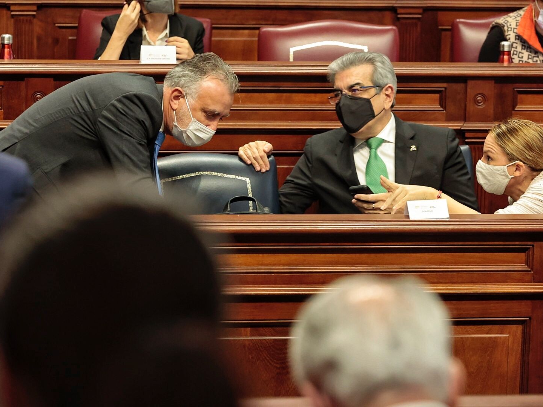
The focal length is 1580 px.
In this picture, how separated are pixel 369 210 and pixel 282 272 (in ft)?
4.30

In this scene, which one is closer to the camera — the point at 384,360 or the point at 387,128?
the point at 384,360

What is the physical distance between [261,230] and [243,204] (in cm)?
132

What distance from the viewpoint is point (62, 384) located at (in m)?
0.92

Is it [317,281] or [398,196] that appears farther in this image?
[398,196]

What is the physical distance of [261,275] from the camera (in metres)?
4.12

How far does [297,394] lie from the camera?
4070 millimetres

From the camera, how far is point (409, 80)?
6.76 m

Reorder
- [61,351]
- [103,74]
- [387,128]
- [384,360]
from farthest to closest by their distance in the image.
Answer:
1. [387,128]
2. [103,74]
3. [384,360]
4. [61,351]

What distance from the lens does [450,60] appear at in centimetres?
910

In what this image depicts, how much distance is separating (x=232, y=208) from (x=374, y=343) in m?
4.31

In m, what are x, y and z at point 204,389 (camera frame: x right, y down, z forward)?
(-0.04, 0.11, 0.90)

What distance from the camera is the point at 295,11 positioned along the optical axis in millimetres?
9172

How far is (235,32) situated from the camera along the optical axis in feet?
30.2

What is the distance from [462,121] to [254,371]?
2.93m

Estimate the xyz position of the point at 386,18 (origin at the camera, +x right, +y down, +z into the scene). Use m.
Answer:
(0.67, -1.08, 9.26)

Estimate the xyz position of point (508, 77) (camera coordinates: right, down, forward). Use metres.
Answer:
(1.01, -0.53, 6.72)

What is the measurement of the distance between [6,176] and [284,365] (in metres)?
2.08

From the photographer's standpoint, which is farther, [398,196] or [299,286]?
[398,196]

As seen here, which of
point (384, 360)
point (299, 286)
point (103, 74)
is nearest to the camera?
point (384, 360)

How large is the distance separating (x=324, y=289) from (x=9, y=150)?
120 centimetres

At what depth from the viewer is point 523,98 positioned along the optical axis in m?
6.80

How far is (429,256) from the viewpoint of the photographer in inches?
164
